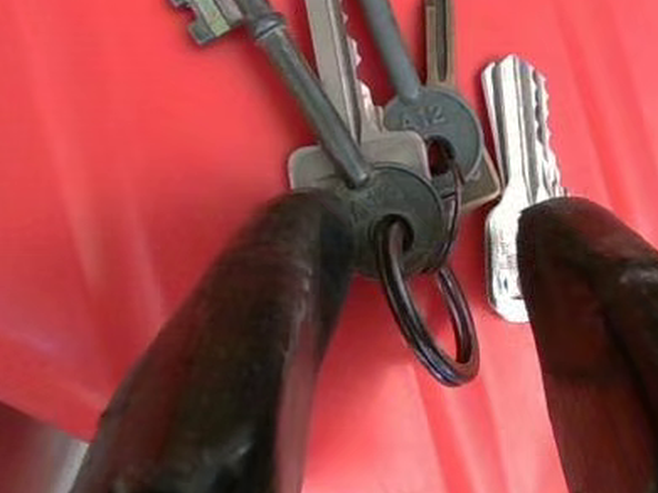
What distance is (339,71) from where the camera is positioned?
11.0cm

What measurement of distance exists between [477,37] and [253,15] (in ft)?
0.156

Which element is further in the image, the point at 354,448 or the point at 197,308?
the point at 354,448

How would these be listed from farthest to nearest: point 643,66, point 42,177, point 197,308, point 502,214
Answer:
point 643,66 > point 502,214 > point 42,177 > point 197,308

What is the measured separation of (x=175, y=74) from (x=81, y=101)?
1.5 centimetres

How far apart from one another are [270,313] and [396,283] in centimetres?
4.8

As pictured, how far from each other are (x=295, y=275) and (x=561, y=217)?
0.137 ft

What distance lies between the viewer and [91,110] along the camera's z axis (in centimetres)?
10.2

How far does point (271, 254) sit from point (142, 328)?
0.114 ft

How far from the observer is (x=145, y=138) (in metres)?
0.104

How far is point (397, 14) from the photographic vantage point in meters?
0.122

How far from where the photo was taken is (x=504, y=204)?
4.80 inches

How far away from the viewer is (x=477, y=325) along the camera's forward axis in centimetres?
12.0

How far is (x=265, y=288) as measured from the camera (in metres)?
0.069

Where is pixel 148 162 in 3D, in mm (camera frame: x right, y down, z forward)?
(-27, -13, 104)

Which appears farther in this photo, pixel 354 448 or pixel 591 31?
pixel 591 31

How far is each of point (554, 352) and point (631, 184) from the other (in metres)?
0.073

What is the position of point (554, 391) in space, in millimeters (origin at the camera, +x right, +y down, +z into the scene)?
(29, 19, 88)

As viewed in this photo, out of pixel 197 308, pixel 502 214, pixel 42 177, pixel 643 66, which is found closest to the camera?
pixel 197 308

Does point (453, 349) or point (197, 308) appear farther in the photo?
point (453, 349)

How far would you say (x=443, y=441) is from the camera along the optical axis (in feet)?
0.381

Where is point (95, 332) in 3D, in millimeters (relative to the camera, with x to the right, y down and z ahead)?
(-33, 12, 100)

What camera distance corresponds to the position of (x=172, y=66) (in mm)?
106
